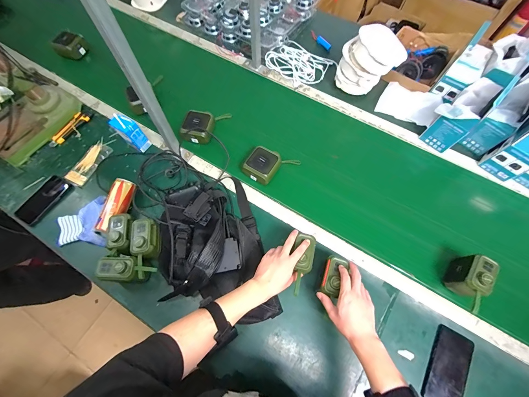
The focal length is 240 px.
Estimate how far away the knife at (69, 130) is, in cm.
78.9
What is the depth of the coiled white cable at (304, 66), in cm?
88.5
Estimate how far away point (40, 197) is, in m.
0.695
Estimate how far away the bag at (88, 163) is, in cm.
74.7
